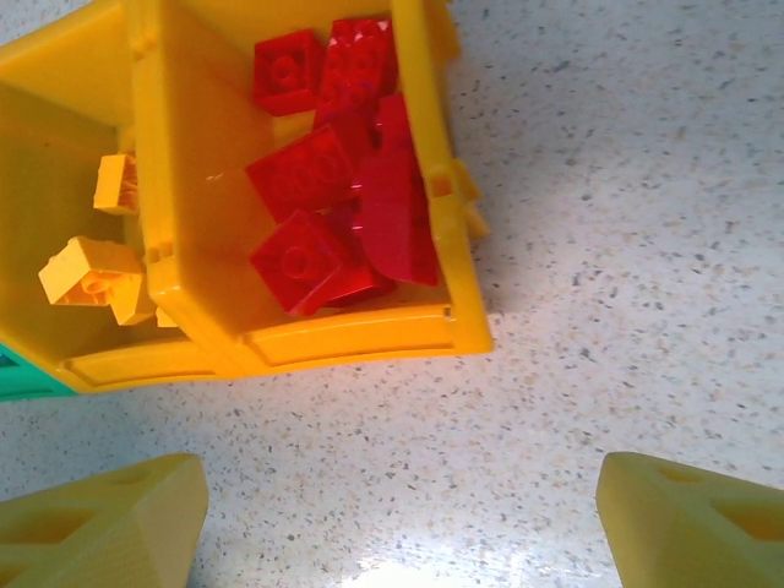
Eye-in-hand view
> the glossy yellow plastic bin located at [369, 337] less than 6 centimetres from the end effector fingertips
No.
